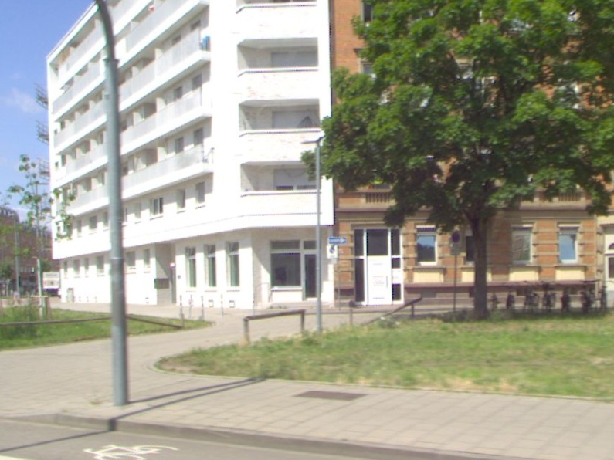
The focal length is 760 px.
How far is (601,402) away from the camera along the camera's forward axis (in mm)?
8585

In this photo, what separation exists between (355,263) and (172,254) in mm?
16922

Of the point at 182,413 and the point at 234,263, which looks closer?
the point at 182,413

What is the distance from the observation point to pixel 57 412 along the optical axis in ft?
31.0

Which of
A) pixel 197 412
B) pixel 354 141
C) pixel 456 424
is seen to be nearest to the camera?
pixel 456 424

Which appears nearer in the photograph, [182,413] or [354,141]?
[182,413]

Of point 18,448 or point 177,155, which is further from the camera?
point 177,155

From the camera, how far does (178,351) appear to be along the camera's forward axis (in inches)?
617

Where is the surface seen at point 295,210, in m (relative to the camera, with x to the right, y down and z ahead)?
(-0.50, -0.86, 36.06)

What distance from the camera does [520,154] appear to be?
72.1ft

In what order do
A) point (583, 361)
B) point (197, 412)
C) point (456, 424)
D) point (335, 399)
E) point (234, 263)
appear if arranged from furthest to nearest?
1. point (234, 263)
2. point (583, 361)
3. point (335, 399)
4. point (197, 412)
5. point (456, 424)

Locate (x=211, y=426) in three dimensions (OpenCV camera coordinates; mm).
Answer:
(-1057, 2101, 8339)

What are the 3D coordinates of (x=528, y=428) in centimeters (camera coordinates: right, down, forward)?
(225, 193, 744)

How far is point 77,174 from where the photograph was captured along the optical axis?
201 ft

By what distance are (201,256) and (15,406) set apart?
32.2 meters

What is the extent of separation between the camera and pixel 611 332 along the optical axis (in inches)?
658

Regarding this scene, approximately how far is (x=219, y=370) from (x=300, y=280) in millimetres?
25135

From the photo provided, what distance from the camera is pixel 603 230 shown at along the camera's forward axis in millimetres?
37033

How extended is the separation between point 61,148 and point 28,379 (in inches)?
2213

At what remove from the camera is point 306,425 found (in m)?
8.11

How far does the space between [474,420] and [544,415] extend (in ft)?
2.52

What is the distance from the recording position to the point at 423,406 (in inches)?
346

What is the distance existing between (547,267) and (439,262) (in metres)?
5.41
